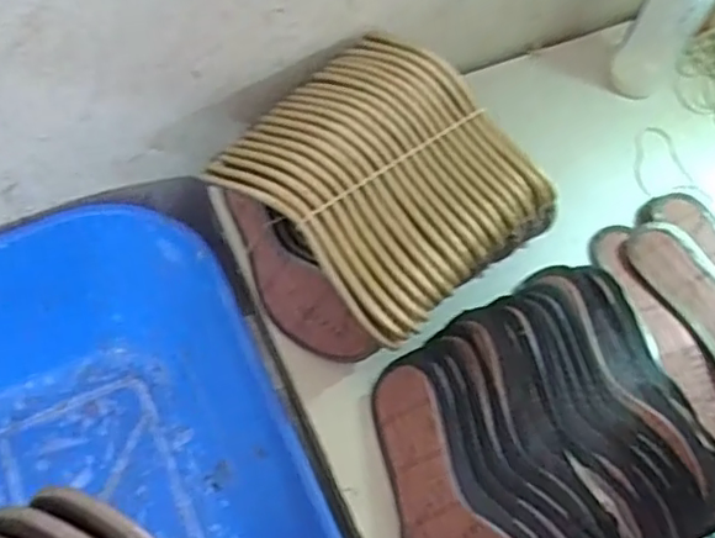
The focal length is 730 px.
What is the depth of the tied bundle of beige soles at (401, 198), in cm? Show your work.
Edge pixels: (262, 303), (493, 122)
Real size ≈ 24.9 cm
Apparent size = √((493 − 262)² + (303 − 122)²) = 293 px
Depth = focal length × real size ÷ apparent size = 730 × 24.9 ÷ 293 = 62.0 cm
